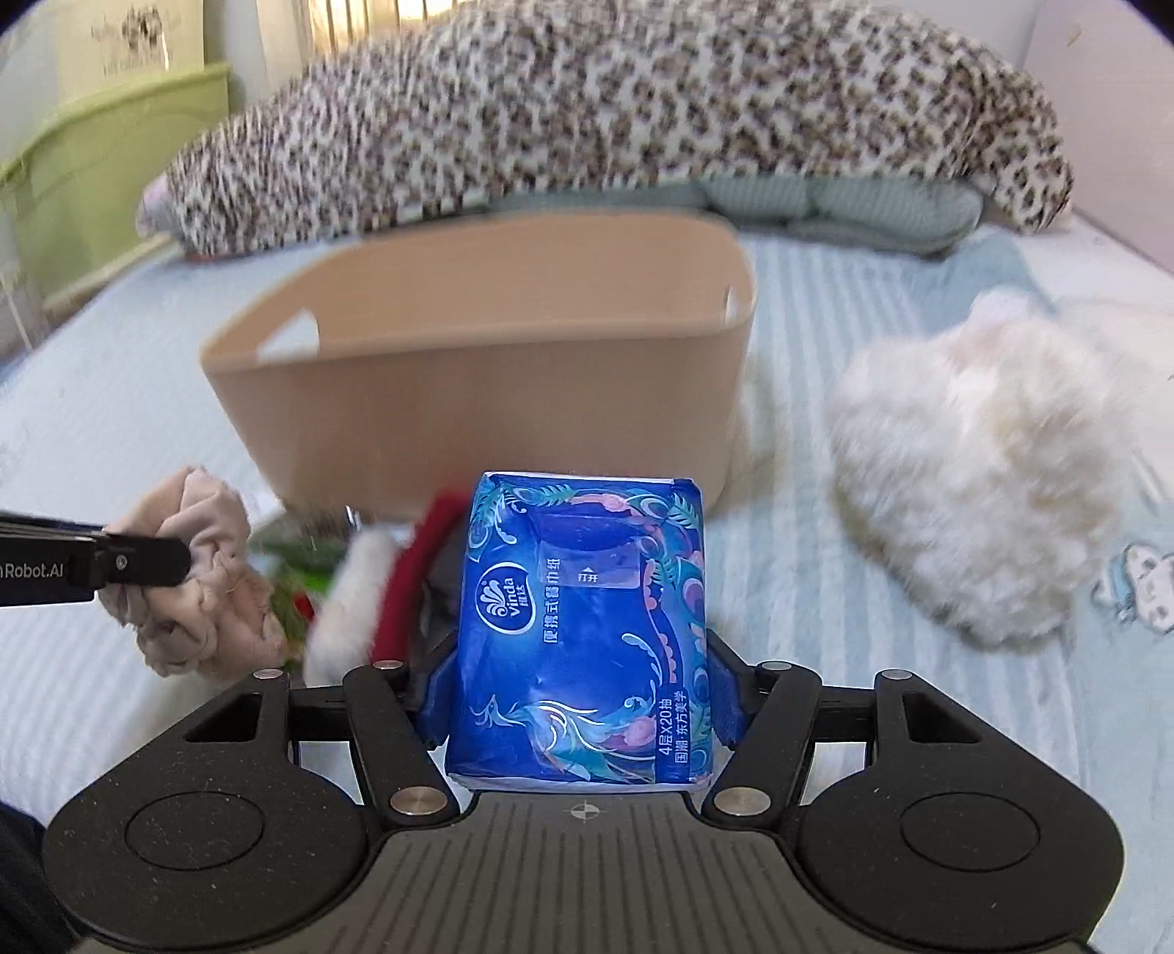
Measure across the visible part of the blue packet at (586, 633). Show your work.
Physical size ≈ 5.5 cm
Edge pixels: (459, 629), (704, 637)
Size in pixels = sqrt((704 - 459)^2 + (637 - 629)^2) = 245 px
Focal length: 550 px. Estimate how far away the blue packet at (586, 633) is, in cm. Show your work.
Distance from the camera = focal length * physical size / size in pixels = 550 * 5.5 / 245 = 12.3 cm
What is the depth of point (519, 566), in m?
0.128
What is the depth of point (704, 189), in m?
0.620
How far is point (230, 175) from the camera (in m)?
0.648
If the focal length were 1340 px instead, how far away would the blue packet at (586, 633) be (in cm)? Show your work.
Distance from the camera = focal length * physical size / size in pixels = 1340 * 5.5 / 245 = 30.1 cm
